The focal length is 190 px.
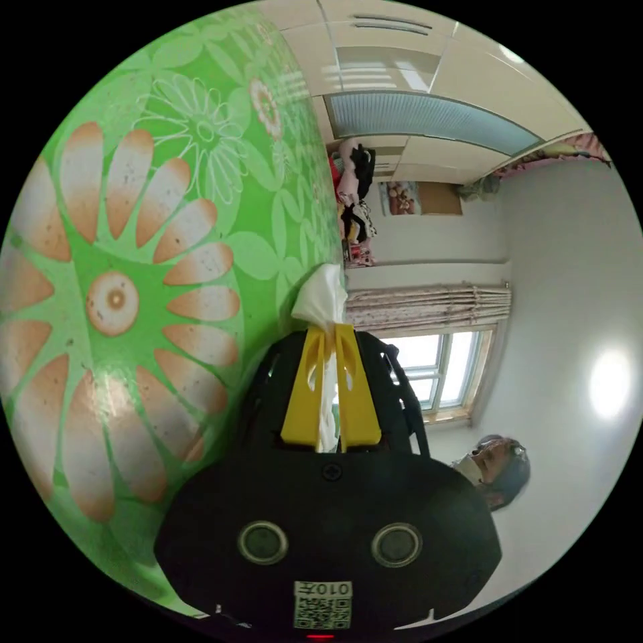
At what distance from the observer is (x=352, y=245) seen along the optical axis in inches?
82.34

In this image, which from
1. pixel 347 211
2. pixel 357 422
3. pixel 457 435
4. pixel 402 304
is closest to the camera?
pixel 357 422

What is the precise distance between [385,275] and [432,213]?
1.035 meters

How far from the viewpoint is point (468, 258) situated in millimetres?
1915

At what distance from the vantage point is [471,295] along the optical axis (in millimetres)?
1857

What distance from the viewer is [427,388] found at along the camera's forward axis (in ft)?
9.699

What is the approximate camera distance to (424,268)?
6.691ft

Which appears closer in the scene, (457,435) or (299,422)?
(299,422)

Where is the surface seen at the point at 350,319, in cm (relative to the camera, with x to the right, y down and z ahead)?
(32.1, -9.7, 218.9)

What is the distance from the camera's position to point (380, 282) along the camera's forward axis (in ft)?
7.141

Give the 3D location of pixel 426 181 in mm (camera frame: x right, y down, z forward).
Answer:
(1156, -1628, 1522)

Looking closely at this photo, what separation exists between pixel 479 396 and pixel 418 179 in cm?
342.3

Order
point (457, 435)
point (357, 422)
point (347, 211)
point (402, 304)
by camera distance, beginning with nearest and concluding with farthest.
1. point (357, 422)
2. point (347, 211)
3. point (402, 304)
4. point (457, 435)

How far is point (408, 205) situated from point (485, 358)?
2520 mm

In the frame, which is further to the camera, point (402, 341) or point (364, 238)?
point (402, 341)

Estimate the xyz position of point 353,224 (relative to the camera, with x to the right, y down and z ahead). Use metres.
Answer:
(0.300, -1.003, 1.668)

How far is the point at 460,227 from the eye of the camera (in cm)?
181.5

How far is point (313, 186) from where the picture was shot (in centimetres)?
30.1

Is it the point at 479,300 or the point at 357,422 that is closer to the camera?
the point at 357,422

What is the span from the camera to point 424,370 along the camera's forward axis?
287.4 cm

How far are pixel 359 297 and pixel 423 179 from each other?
1570 mm

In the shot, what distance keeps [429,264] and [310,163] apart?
221.7 centimetres

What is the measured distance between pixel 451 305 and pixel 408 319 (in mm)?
571
